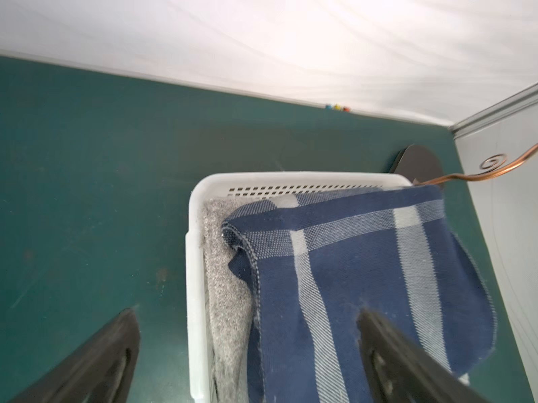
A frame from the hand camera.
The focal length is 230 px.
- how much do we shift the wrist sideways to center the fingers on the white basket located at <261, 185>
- 1.3 centimeters right, approximately.
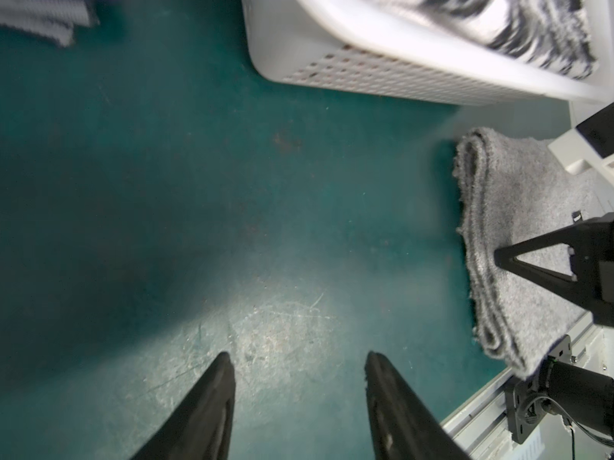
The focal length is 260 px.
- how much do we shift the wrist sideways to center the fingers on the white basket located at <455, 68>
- 6.5 centimeters right, approximately.
